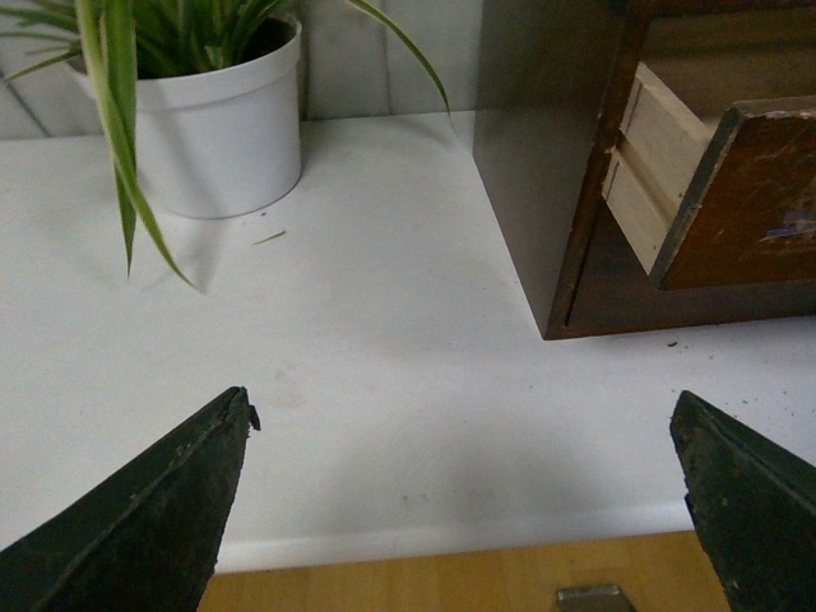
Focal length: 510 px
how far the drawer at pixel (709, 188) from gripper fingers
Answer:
117 mm
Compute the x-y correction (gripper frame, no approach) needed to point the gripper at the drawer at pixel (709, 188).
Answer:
right 84 mm, up 22 mm
